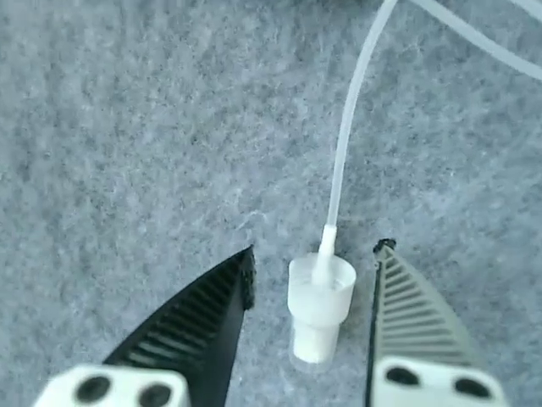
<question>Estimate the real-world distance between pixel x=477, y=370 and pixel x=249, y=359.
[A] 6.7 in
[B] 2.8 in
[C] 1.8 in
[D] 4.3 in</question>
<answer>[D] 4.3 in</answer>
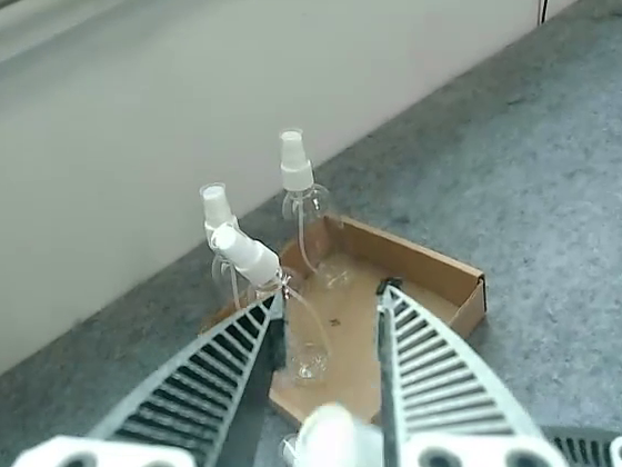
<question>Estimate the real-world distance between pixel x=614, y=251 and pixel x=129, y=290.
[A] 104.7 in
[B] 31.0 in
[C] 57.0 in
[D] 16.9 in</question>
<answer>[D] 16.9 in</answer>
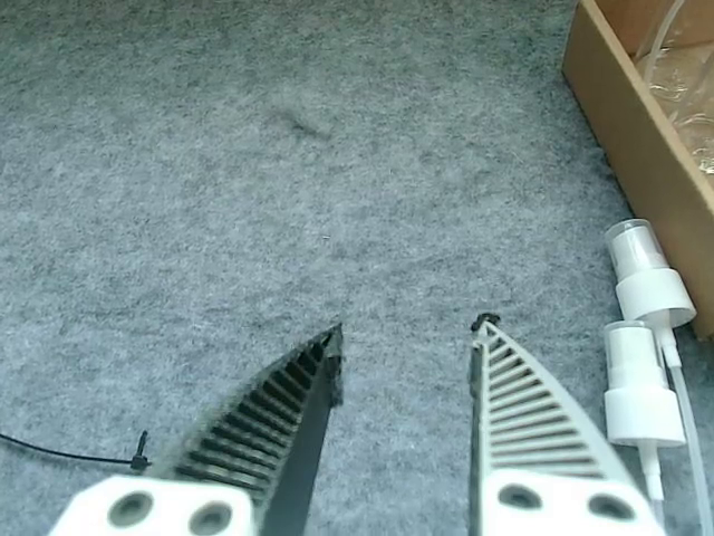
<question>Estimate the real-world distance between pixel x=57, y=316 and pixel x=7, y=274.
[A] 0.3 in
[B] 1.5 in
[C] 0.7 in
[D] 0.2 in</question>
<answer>[B] 1.5 in</answer>
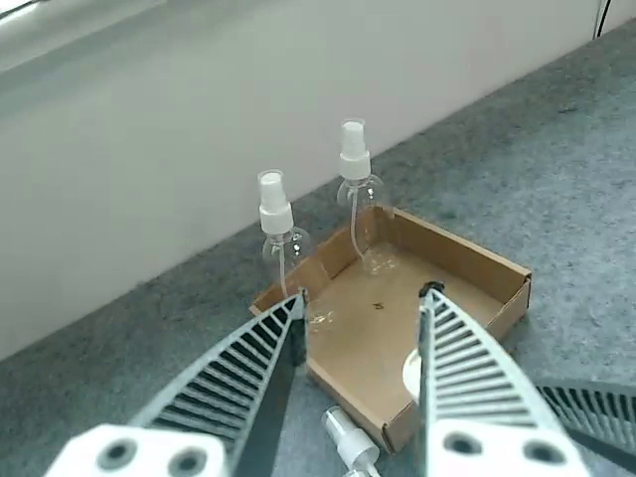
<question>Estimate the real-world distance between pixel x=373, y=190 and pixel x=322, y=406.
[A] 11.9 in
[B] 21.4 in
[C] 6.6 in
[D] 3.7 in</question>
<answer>[C] 6.6 in</answer>
